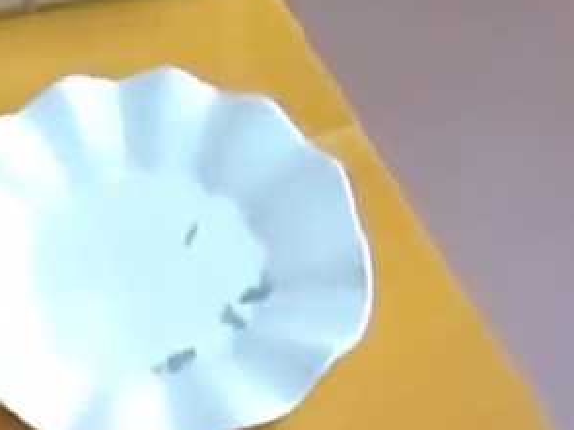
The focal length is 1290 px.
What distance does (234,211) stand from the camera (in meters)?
0.577

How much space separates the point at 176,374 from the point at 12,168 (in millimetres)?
122

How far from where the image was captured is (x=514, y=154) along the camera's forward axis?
214.3 centimetres

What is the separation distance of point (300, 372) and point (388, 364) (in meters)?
0.036

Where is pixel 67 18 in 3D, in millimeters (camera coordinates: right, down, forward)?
(-117, -105, 683)

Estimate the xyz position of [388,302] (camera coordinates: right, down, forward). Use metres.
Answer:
(0.042, 0.036, 0.545)

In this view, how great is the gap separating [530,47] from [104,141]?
153.0cm

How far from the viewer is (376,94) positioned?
2.249m

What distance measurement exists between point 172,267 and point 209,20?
6.54 inches

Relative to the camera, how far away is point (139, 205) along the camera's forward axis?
0.577m

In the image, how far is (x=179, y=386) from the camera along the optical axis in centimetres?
52.3

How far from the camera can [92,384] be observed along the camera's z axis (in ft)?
1.702

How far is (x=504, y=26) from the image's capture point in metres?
2.050

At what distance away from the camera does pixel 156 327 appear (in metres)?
0.547

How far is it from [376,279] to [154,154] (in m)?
0.118

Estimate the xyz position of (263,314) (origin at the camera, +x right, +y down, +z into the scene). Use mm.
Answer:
(-10, 42, 550)

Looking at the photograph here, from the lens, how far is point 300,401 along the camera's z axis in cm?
52.0
